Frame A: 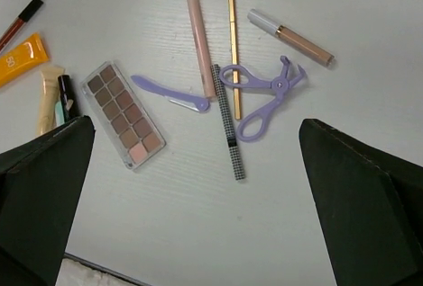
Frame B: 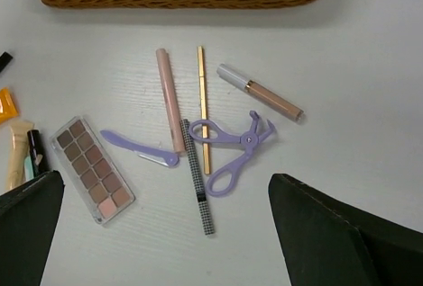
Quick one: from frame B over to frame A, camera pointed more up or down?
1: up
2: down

2

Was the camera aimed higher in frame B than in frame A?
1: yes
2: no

1

